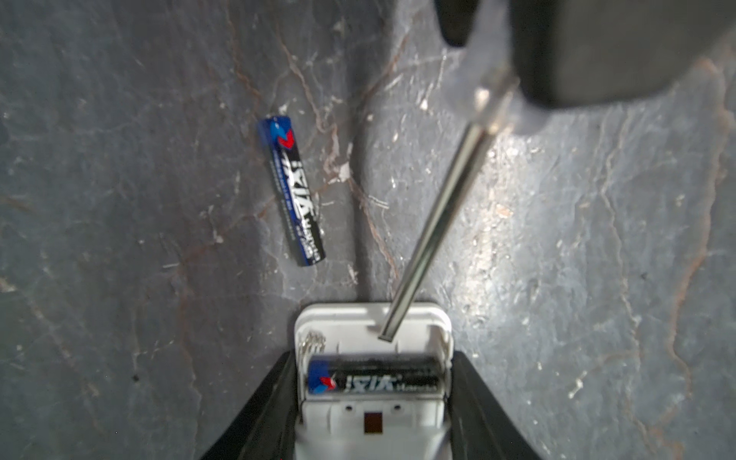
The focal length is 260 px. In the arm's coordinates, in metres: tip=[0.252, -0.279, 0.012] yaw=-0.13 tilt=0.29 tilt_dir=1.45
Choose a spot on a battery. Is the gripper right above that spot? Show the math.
Battery: pixel (274, 128)
Spot straight below the gripper: (370, 371)
Gap right in the picture ≈ -0.026 m
Gap up in the picture ≈ 0.078 m
Picture right, in the arm's axes = (cos(yaw), sin(yaw)) = (cos(-0.13), sin(-0.13)) = (0.992, -0.130)
Picture up, in the arm's axes = (-sin(yaw), cos(yaw)) = (0.130, 0.992)
Move = gap right × picture right + gap up × picture up = -0.026 × (0.992, -0.130) + 0.078 × (0.130, 0.992) = (-0.016, 0.081) m
Target = tip + move = (0.252, -0.279) + (-0.016, 0.081) = (0.236, -0.198) m
Distance to move = √((-0.016)² + 0.081²) = 0.083 m
Lined up (within 0.02 m)? 0.083 ≥ 0.02, so no
